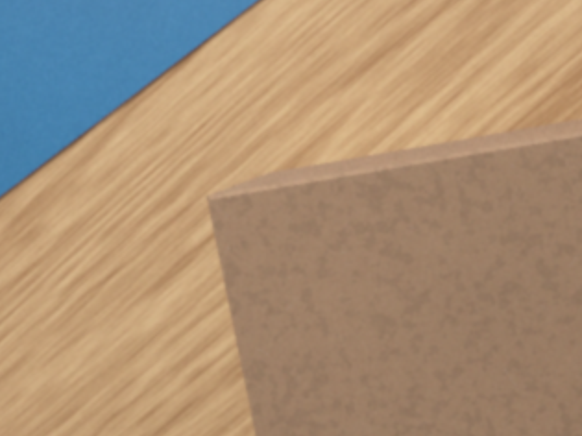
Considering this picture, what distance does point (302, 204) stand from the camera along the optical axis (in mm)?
206

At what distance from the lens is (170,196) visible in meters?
0.282

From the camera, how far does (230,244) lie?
8.25 inches

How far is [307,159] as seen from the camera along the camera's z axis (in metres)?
0.274

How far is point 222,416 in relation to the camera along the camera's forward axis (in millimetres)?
287

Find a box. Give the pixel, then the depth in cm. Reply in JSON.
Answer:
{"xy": [507, 423], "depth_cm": 20.4}

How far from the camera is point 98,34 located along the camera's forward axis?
0.279 m

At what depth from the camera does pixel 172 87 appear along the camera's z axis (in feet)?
0.912

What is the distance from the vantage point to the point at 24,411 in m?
0.297
